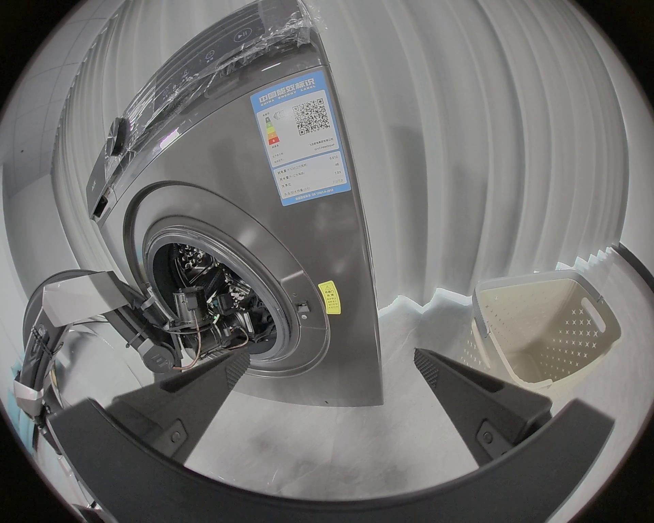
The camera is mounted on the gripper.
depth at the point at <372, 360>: 0.286 metres.
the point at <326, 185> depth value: 0.152 metres.
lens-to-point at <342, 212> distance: 0.163 metres.
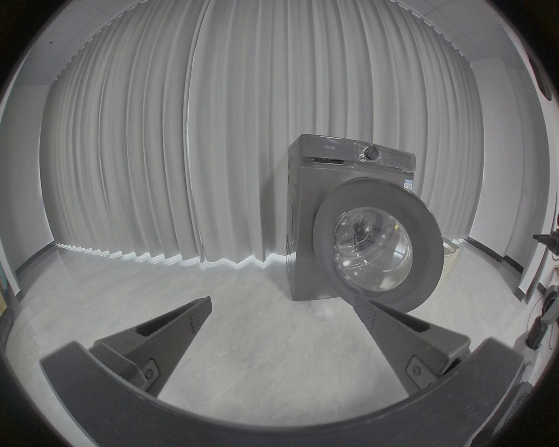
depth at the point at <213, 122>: 0.793 metres.
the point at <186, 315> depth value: 0.068 metres.
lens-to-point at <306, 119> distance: 0.866 metres.
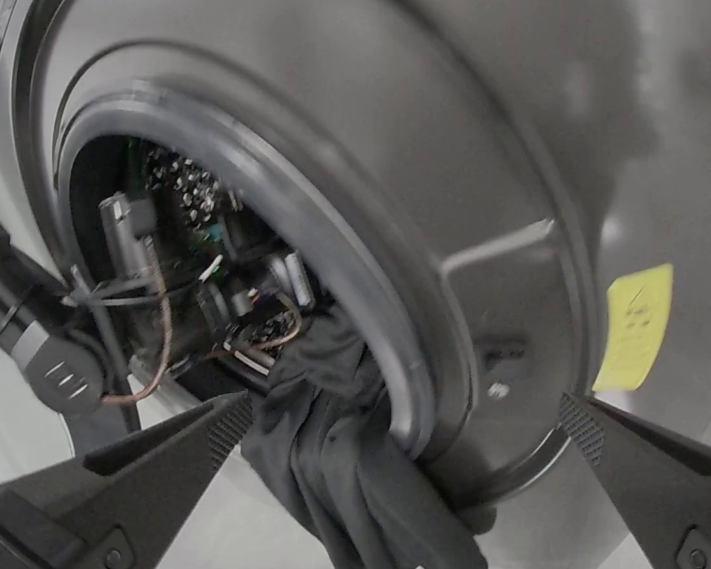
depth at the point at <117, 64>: 0.114 metres.
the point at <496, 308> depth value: 0.112 metres.
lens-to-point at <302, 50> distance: 0.083 metres.
